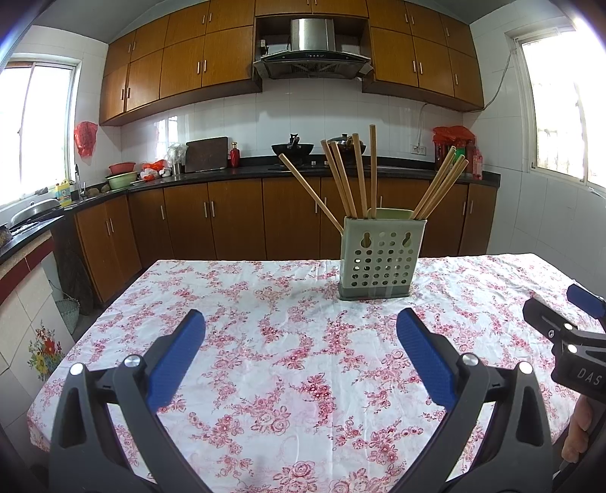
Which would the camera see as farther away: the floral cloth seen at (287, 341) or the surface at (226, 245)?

The surface at (226, 245) is farther.

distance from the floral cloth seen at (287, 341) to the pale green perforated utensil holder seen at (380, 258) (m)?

Around 0.188 meters, point to point.

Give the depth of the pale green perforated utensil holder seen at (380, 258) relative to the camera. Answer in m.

Approximately 0.351 meters.

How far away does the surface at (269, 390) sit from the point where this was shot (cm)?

About 21.9 centimeters from the camera.

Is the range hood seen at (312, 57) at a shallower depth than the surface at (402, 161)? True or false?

true

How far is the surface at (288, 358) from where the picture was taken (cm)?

About 26.4 centimeters.

